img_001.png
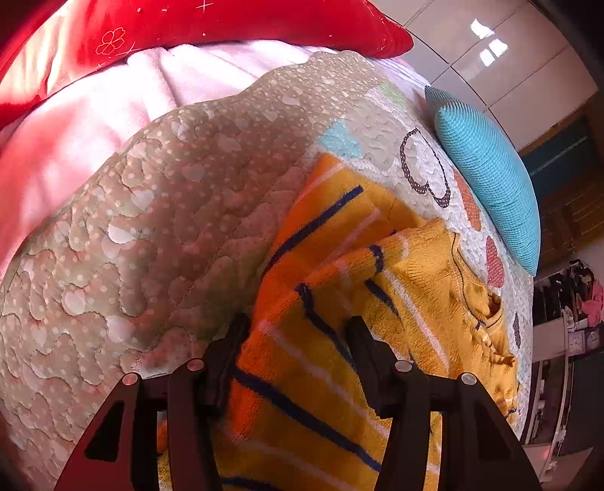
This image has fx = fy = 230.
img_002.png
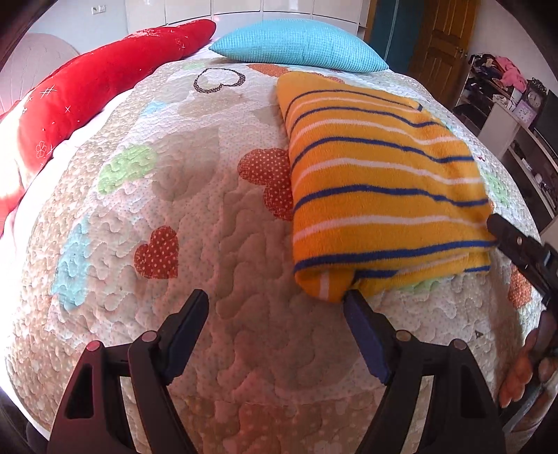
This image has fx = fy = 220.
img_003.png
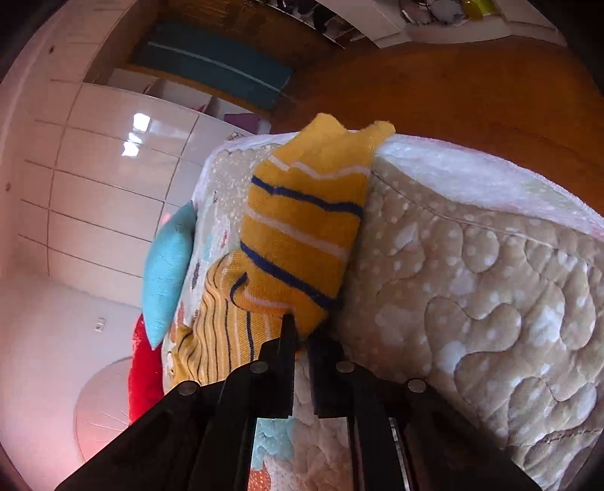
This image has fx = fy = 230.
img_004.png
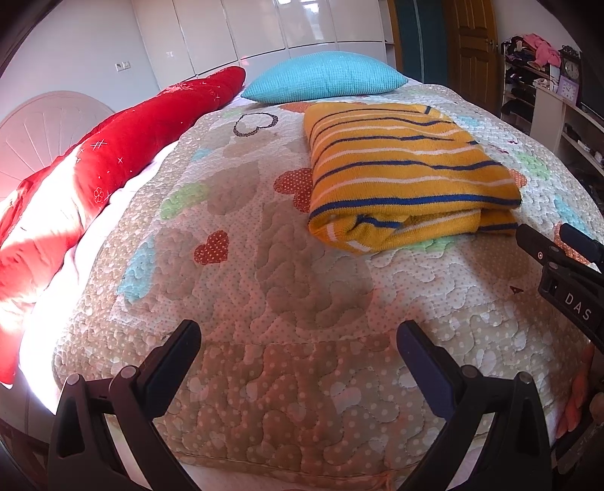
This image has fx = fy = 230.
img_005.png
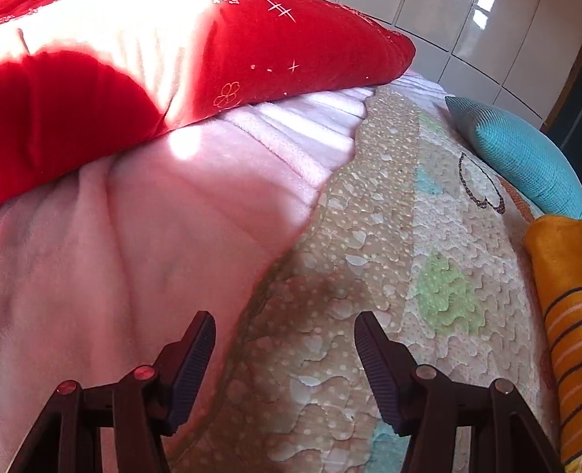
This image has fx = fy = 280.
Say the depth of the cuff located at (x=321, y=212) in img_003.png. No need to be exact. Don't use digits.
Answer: Twelve centimetres
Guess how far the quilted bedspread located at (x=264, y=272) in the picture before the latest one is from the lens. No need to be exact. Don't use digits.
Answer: Eighteen centimetres
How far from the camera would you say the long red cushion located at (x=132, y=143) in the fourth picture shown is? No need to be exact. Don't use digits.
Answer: Forty-one centimetres
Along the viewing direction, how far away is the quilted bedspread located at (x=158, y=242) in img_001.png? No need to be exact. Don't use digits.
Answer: Ten centimetres
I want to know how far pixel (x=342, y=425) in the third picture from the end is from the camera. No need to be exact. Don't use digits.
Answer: Nine centimetres
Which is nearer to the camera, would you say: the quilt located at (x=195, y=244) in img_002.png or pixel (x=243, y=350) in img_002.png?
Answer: Pixel (x=243, y=350) in img_002.png
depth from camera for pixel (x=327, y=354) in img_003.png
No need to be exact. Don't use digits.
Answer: Nine centimetres
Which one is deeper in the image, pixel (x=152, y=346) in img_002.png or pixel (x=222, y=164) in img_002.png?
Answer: Pixel (x=222, y=164) in img_002.png
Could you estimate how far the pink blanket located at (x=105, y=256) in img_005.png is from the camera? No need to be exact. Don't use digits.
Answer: Fifteen centimetres
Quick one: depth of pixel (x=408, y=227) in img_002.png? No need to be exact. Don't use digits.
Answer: Eleven centimetres
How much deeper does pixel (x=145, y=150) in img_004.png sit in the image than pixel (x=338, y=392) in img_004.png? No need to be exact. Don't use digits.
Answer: Thirty-five centimetres
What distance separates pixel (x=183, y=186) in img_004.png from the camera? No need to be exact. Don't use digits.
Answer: Thirty-three centimetres
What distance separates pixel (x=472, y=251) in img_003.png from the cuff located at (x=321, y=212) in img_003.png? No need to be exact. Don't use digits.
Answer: Eight centimetres
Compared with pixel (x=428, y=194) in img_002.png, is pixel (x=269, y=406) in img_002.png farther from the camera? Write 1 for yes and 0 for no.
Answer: 0
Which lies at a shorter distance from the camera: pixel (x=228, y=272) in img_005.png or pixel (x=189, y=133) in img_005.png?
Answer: Pixel (x=228, y=272) in img_005.png
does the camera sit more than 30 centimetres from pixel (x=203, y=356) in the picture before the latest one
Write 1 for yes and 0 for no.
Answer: 0
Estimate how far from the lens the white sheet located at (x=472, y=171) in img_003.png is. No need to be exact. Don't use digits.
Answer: Seven centimetres
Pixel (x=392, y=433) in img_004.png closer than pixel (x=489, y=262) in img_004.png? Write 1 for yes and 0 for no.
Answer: 1
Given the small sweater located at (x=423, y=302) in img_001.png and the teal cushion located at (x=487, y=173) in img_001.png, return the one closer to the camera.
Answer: The small sweater
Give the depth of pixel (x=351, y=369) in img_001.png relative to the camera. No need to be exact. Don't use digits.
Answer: Ten centimetres
